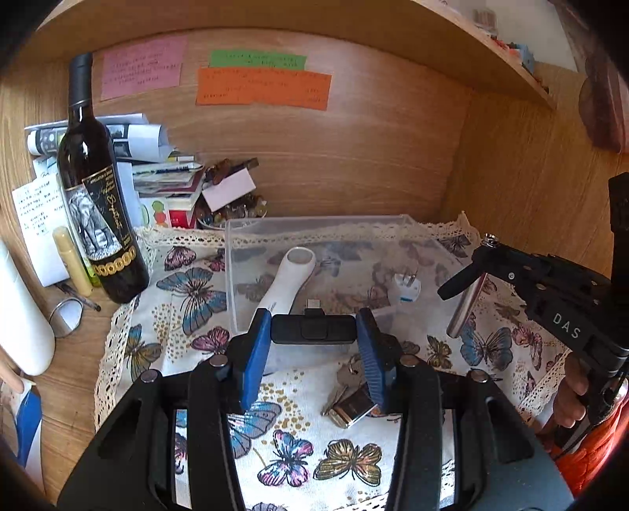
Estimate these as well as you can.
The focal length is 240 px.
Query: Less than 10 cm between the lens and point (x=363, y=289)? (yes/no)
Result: no
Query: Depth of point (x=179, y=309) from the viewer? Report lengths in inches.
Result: roughly 9.1 in
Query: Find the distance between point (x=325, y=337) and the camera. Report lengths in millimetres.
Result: roughly 117 mm
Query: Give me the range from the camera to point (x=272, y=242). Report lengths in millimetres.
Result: roughly 351 mm
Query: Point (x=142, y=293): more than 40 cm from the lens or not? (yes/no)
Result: no
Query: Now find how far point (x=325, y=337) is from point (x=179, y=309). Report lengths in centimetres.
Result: roughly 19.1 cm
